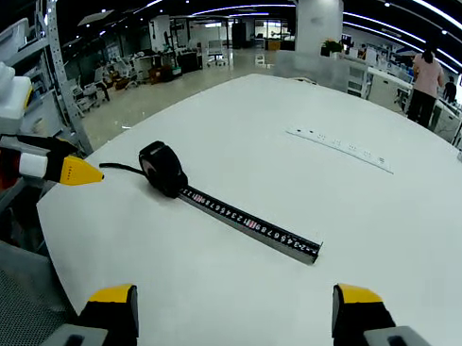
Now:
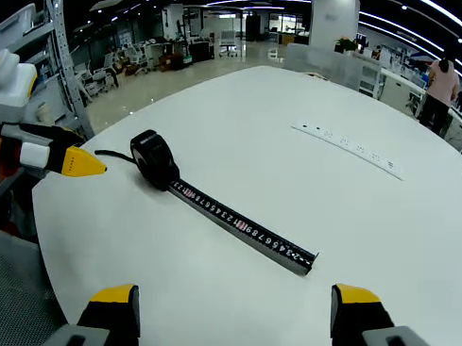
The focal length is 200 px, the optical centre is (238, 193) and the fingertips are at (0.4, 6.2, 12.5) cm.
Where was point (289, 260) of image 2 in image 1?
[297, 251]
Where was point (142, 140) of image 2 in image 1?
[151, 150]
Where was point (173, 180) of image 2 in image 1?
[182, 188]
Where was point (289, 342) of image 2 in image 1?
[292, 336]
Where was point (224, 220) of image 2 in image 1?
[234, 220]
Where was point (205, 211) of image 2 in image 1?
[216, 214]
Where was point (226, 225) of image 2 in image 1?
[237, 225]
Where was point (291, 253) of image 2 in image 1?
[298, 244]
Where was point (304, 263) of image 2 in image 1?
[311, 252]
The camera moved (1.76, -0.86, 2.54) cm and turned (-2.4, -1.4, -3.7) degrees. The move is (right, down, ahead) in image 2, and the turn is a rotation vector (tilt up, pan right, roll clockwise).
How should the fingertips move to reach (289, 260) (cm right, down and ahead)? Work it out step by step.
In image 1: (297, 251)
Lens distortion: small
With the camera's turn undone = (297, 251) rotated by (2.4, 1.4, 3.7) degrees = (298, 246)
Disparity in y = 246 − 260 = -14 px
Pixels from centre = 246 − 193 = 53 px
Depth = (focal length × move down − pixels from centre × move ahead) ÷ disparity = (200 × (-0.86) − 53 × 2.54) ÷ (-14) = (-172 − 134.62) ÷ (-14) = -306.62 ÷ (-14) = 21.9 cm
Right of the camera ≈ 5.9 cm
Down from the camera ≈ 7.8 cm
Offset = (right, down, depth) − fingertips = (5.9, 7.8, 21.9) − (0.4, 6.2, 12.5) = (5.5, 1.6, 9.4) cm
If I closed now, would that point be between the fingertips? no
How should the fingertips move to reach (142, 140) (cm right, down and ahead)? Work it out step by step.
In image 1: (151, 150)
Lens distortion: too large to triangulate
Estimated depth ≈ 27.3 cm
Right of the camera ≈ -14.8 cm
Down from the camera ≈ -8.3 cm
Offset = (right, down, depth) − fingertips = (-14.8, -8.3, 27.3) − (0.4, 6.2, 12.5) = (-15.2, -14.5, 14.8) cm
If I closed now, would that point be between the fingertips? no
